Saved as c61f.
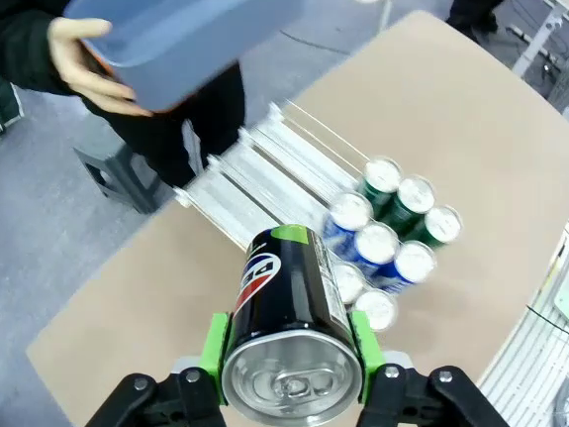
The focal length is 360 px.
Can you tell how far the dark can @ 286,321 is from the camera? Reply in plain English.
Roughly 11.1 centimeters from the viewpoint.
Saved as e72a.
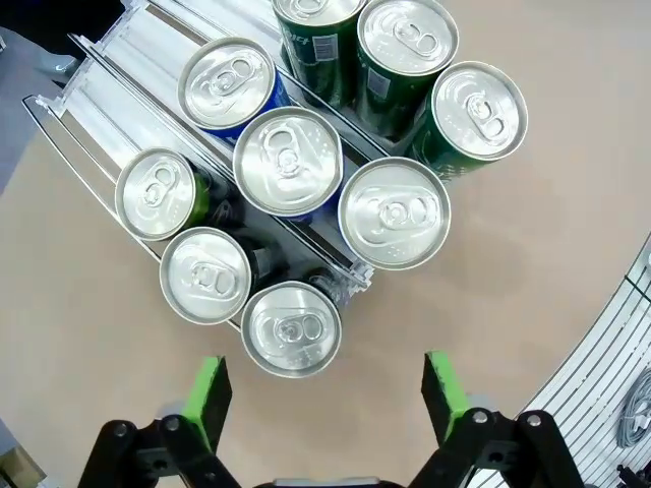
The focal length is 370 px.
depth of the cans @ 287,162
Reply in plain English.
Somewhere near 16.5 centimeters.
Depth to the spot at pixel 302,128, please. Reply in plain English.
About 16.4 centimeters.
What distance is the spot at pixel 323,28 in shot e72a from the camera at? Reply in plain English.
Its depth is about 16.5 centimeters.
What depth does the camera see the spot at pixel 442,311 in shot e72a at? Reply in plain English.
Roughly 30.7 centimeters from the viewpoint.
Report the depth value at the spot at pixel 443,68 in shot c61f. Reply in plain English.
It's 70.7 centimeters away.
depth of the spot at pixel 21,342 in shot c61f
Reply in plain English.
It's about 130.7 centimeters away.
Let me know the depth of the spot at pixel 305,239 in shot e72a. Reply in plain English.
Somewhere near 29.9 centimeters.
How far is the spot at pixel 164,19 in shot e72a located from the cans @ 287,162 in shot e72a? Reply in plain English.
Close to 28.1 centimeters.
